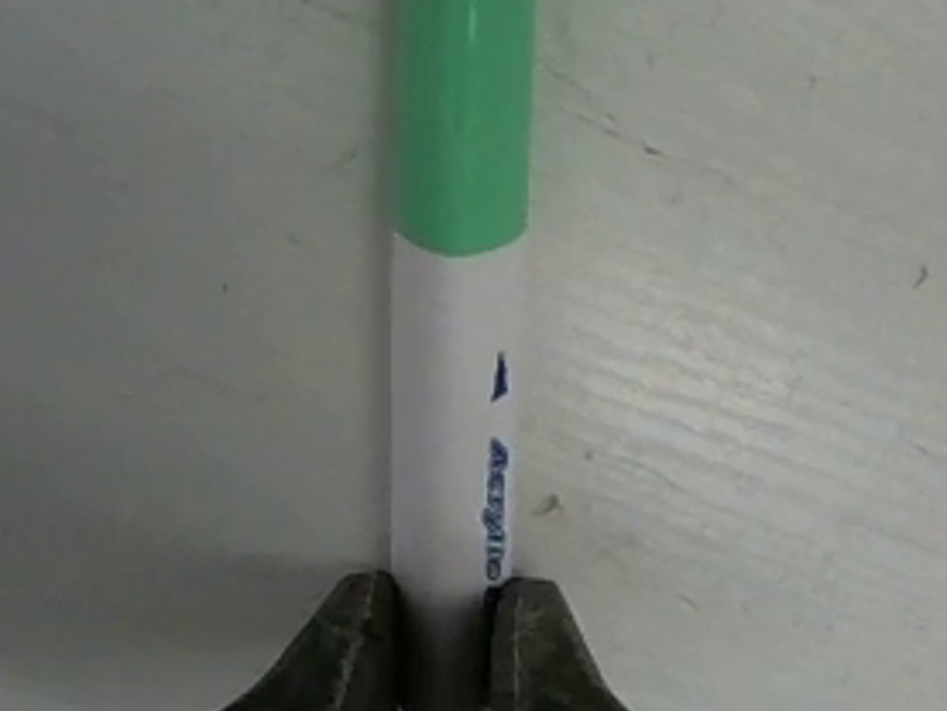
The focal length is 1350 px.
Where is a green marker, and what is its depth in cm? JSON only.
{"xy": [464, 66], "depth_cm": 11.9}
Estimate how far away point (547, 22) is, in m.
0.124
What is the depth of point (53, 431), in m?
0.137
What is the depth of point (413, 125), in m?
0.123
